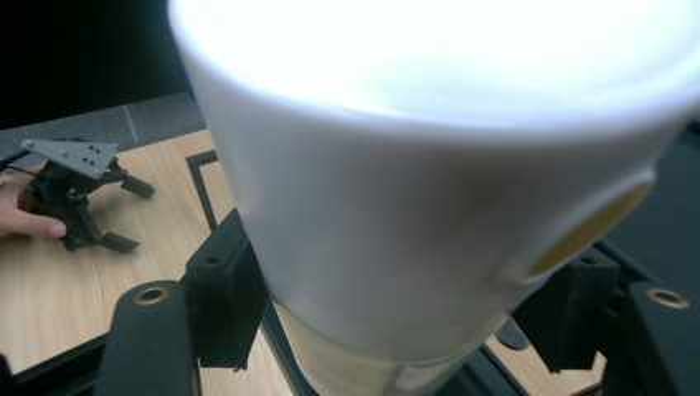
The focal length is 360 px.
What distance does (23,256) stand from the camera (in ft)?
1.457

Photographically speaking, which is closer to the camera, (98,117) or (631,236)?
(631,236)

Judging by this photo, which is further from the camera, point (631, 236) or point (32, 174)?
point (631, 236)

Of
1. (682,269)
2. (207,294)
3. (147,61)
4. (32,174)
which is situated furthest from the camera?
(147,61)

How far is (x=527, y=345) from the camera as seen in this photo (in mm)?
406

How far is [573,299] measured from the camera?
7.3 centimetres

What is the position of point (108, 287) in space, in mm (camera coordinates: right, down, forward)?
(-287, 108, 424)

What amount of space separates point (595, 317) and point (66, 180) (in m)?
0.503

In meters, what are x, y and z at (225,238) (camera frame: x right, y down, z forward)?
(-0.028, 0.009, 0.081)

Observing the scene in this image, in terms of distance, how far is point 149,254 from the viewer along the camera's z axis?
1.507 feet

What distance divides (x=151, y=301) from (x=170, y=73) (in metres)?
1.585

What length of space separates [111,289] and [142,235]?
8.2 centimetres

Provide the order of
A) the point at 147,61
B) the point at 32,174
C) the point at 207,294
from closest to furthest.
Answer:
the point at 207,294 → the point at 32,174 → the point at 147,61

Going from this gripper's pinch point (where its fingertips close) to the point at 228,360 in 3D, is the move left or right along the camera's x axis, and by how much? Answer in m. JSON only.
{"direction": "left", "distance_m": 0.035}

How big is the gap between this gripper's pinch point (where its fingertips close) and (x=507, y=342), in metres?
0.375

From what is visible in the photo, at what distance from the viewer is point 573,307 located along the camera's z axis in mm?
73

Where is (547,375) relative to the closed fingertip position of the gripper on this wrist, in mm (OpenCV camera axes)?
(206, 186, 274)

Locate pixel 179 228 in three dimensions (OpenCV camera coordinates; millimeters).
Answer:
(-234, 42, 491)

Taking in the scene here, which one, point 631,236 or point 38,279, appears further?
point 631,236

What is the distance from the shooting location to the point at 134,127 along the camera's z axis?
4.945 feet

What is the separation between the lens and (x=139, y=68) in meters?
1.337

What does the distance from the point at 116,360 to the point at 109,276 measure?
0.466m

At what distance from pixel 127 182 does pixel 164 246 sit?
111 millimetres

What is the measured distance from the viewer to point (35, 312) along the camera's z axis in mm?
398

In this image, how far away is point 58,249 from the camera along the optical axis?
455 millimetres

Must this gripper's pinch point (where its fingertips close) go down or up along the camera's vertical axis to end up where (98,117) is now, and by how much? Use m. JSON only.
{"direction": "up", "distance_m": 0.350}
